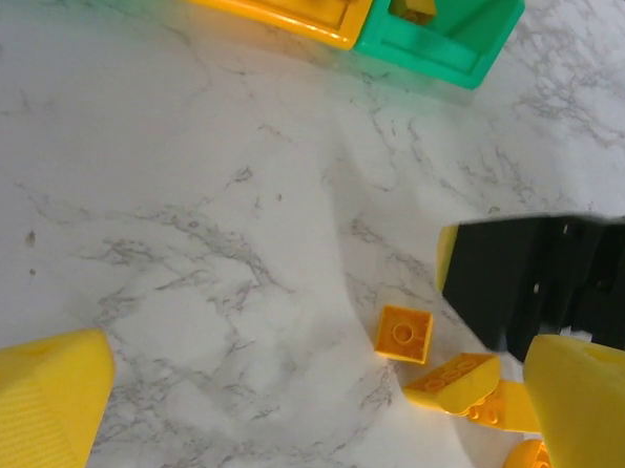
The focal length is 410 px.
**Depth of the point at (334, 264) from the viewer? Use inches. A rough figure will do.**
11 inches

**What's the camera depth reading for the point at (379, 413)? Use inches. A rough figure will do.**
10 inches

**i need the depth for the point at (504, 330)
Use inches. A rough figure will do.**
7 inches

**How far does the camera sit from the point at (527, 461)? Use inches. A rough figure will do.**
12 inches

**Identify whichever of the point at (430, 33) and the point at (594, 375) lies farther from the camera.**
The point at (430, 33)

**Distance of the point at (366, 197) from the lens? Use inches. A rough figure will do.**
12 inches

